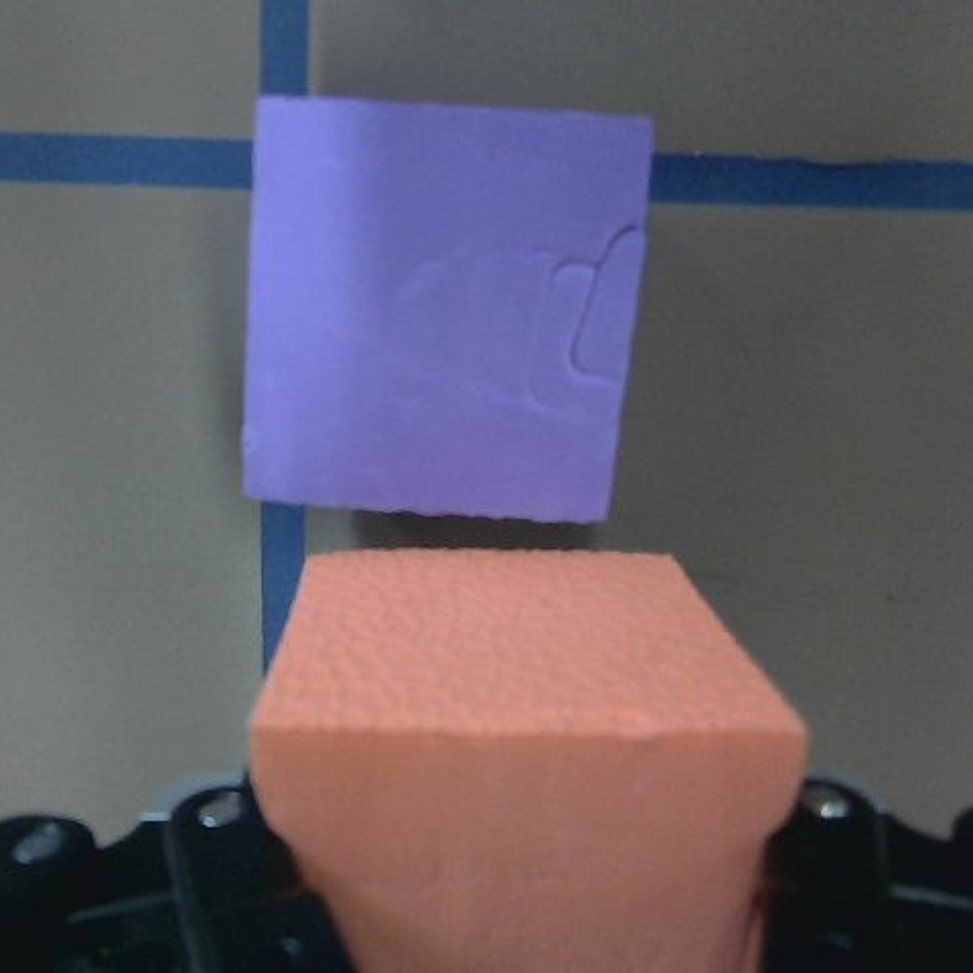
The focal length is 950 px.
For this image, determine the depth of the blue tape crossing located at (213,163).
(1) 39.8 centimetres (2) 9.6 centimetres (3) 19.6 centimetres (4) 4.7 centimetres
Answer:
(3)
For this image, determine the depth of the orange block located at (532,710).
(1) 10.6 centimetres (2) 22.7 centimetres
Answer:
(1)
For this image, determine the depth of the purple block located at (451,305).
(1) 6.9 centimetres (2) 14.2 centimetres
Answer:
(2)
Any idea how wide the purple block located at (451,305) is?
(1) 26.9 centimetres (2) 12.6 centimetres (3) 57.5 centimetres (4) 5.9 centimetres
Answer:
(4)
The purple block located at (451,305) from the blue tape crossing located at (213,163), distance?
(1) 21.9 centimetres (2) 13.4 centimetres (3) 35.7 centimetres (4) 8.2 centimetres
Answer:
(4)
